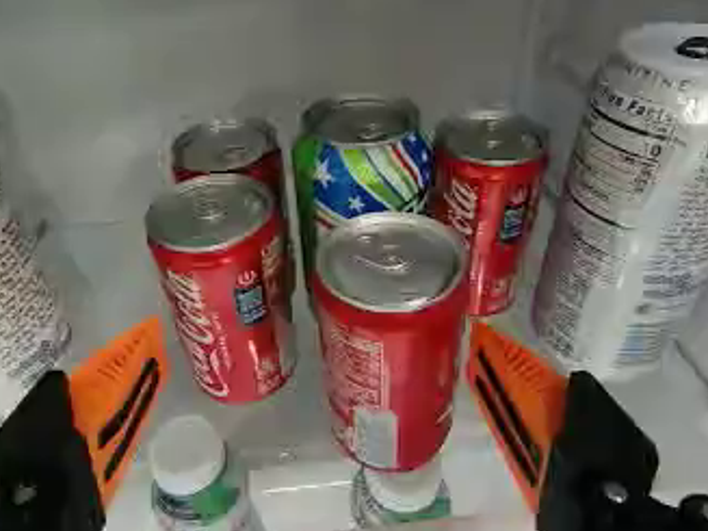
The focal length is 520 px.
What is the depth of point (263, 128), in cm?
27.7
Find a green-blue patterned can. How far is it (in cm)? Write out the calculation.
Location: (360, 165)
Edges: (298, 186), (431, 171)
Span in pixels = √((431 − 298)² + (186 − 171)²) = 134 px
Real span ≈ 6.1 cm
Distance = focal length × real span ÷ span in pixels = 520 × 6.1 ÷ 134 = 23.7 cm
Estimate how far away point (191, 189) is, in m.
0.23
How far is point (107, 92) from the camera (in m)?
0.37
